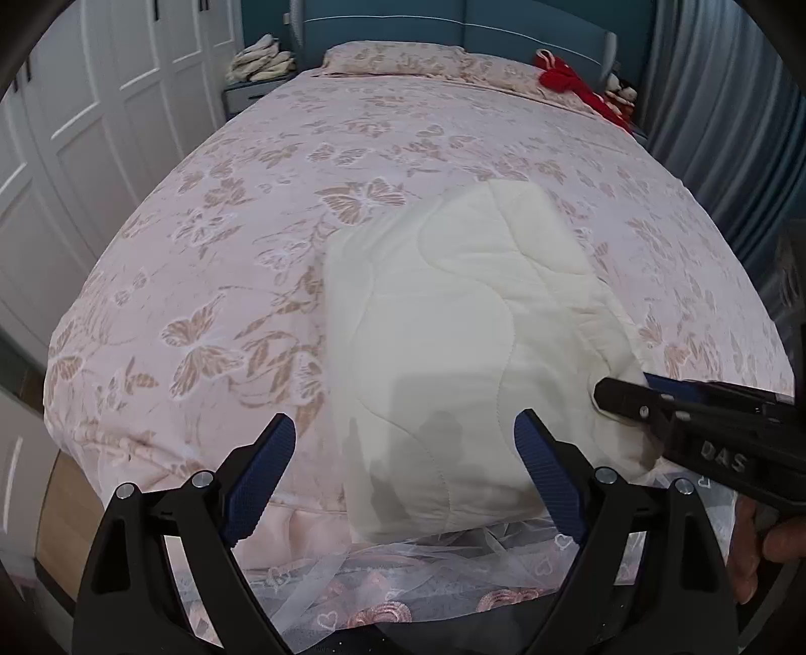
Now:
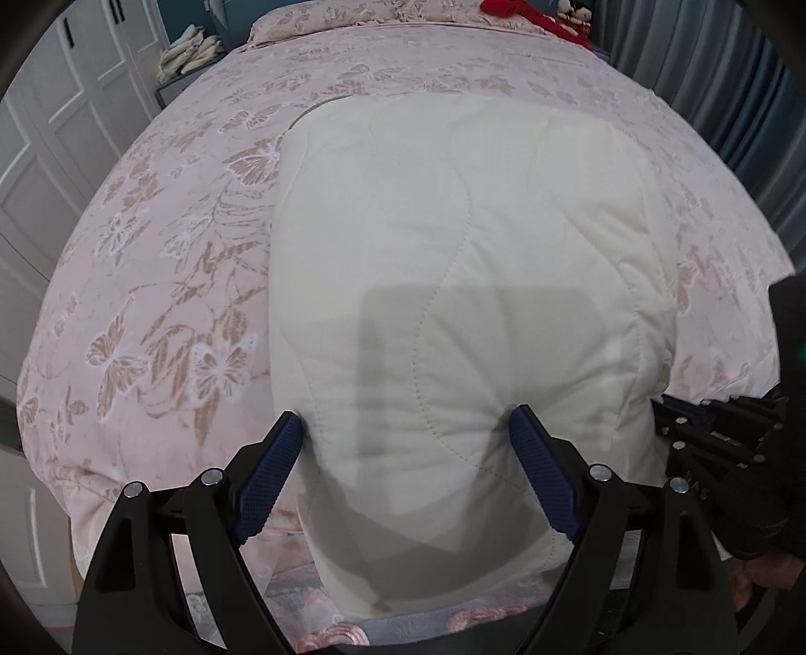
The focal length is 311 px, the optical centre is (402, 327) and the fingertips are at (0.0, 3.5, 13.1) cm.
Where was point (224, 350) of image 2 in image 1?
[329, 363]
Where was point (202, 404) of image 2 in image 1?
[305, 403]
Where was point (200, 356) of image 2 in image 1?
[304, 363]
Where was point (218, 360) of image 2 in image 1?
[323, 370]
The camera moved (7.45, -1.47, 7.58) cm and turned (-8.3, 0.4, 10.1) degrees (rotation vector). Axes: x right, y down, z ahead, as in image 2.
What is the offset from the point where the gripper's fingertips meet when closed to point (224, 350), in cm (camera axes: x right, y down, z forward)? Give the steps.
In image 1: (329, 363)
Lens distortion: too large to triangulate
Depth ≈ 22.0 cm
Right of the camera ≈ -14.3 cm
Down from the camera ≈ 1.9 cm
From the fingertips = (right, down, depth) − fingertips = (-14.3, 1.9, 22.0) − (0.0, 3.5, 13.1) = (-14.3, -1.6, 8.9) cm
If I closed now, would that point be between the fingertips? no
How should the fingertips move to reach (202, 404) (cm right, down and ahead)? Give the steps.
In image 1: (305, 403)
Lens distortion: too large to triangulate
Depth ≈ 19.9 cm
Right of the camera ≈ -15.5 cm
Down from the camera ≈ 6.0 cm
From the fingertips = (right, down, depth) − fingertips = (-15.5, 6.0, 19.9) − (0.0, 3.5, 13.1) = (-15.5, 2.5, 6.8) cm
If I closed now, would that point be between the fingertips? no
